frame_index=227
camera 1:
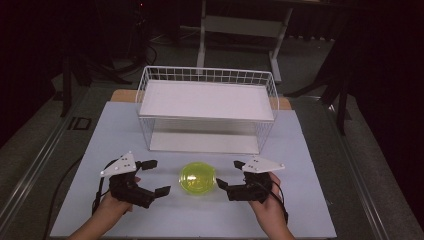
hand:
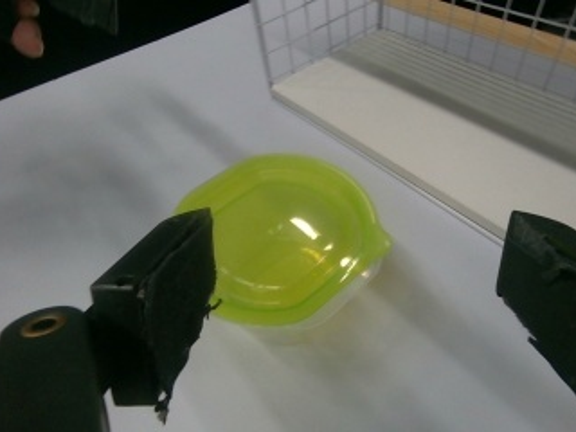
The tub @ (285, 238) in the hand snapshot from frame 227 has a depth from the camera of 206 millimetres.
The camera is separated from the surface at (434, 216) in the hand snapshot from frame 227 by 265 millimetres.
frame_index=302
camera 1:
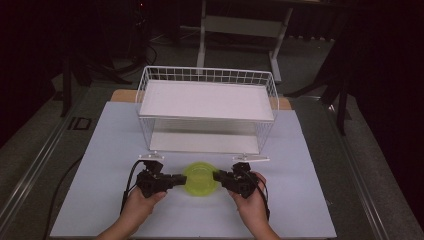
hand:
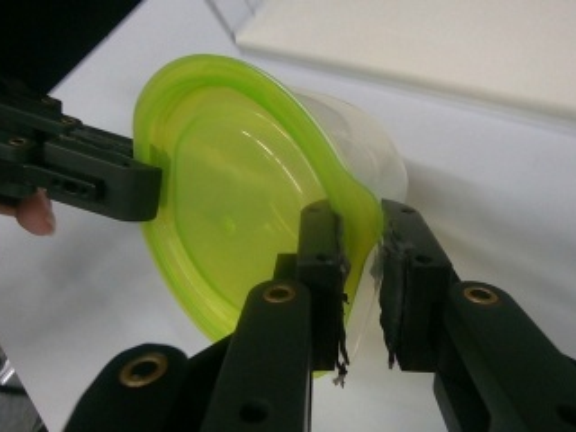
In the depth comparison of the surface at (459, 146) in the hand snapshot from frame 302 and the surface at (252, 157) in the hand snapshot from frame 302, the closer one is the surface at (252, 157) in the hand snapshot from frame 302.
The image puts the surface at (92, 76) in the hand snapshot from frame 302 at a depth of 417 millimetres.
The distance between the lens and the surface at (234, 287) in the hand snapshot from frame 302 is 148 millimetres.
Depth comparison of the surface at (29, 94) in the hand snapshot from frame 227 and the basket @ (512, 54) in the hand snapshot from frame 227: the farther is the surface at (29, 94) in the hand snapshot from frame 227.
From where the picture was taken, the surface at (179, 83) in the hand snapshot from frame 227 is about 424 millimetres away.
